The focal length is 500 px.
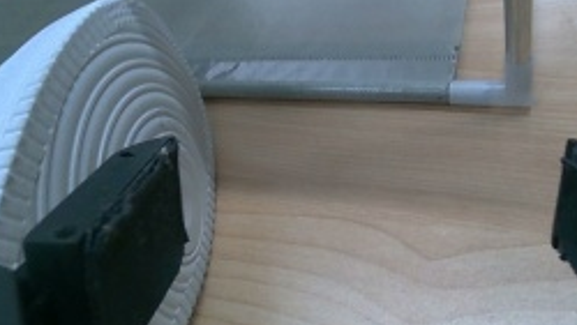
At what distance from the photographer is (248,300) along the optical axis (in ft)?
0.66

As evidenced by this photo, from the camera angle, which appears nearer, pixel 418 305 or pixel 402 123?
pixel 418 305

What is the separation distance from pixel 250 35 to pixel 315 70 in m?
0.06

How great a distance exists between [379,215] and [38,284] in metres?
0.16

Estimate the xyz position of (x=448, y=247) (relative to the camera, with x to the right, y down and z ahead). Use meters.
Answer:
(0.061, 0.032, 0.189)

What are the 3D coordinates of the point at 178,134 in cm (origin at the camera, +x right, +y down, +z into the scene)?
(-4.4, -1.1, 20.7)

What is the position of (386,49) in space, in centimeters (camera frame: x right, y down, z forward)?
(5.3, -6.0, 26.2)

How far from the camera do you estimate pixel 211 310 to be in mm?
205

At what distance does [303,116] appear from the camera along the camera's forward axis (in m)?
0.25

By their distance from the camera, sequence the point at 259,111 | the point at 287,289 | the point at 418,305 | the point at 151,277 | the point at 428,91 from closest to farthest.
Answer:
the point at 151,277
the point at 418,305
the point at 287,289
the point at 428,91
the point at 259,111

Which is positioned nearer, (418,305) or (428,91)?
(418,305)

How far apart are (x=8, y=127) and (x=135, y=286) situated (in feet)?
0.28

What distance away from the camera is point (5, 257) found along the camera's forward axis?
124 mm

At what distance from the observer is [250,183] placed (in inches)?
9.40

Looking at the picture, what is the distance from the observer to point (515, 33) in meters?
0.19

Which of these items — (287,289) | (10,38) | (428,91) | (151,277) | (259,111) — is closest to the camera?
(151,277)

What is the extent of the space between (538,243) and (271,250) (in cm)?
10.5

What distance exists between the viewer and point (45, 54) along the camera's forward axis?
0.15 m

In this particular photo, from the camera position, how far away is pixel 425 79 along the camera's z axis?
9.31 inches

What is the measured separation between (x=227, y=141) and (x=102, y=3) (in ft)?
0.33

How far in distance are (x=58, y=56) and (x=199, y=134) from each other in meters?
0.09

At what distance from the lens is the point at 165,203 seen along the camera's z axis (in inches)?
3.30

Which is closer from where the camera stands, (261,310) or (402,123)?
(261,310)
